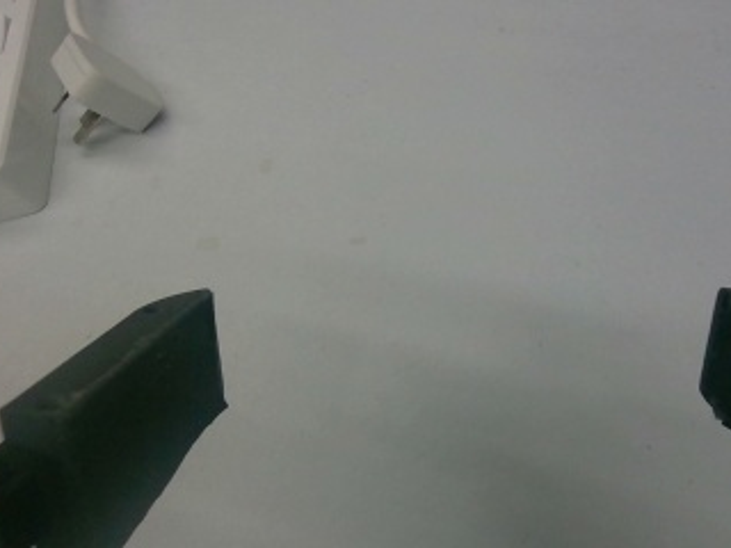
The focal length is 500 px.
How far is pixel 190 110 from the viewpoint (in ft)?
0.803

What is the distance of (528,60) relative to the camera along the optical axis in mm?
229

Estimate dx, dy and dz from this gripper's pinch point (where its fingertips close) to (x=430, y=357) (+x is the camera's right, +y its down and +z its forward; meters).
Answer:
(0.002, 0.021, 0.050)

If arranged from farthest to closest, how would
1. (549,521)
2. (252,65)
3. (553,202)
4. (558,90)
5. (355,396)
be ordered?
(252,65) > (558,90) > (553,202) > (355,396) > (549,521)

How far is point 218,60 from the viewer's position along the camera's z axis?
0.264 meters

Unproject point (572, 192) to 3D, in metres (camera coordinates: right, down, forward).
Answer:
(0.080, -0.032, 0.186)

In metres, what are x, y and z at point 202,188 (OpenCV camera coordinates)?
(-0.068, -0.036, 0.216)

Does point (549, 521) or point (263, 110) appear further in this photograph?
point (263, 110)

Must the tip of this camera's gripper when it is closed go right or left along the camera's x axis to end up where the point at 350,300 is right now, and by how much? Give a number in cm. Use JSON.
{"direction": "left", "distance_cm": 2.4}

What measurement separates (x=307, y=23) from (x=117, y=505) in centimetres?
26.2

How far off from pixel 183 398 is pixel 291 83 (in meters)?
0.199

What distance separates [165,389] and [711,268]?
17.2 centimetres

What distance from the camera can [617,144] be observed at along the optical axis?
0.195m

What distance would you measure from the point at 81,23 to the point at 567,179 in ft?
0.815

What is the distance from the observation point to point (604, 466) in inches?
5.33

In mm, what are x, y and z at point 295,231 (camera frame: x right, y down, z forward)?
(-26, -16, 196)

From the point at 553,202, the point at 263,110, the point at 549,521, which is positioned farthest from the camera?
the point at 263,110

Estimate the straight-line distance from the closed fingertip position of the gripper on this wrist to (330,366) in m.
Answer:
0.067

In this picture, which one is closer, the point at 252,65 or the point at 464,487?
the point at 464,487

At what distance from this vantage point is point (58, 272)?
0.669 ft

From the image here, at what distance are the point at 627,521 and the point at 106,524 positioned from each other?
0.411 feet

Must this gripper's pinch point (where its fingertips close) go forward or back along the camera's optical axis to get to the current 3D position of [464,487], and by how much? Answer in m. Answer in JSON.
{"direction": "forward", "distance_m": 0.028}

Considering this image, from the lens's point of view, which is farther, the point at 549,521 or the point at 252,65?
the point at 252,65

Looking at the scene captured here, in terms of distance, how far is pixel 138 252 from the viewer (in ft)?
0.667

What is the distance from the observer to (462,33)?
0.247 metres

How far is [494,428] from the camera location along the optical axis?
146 mm
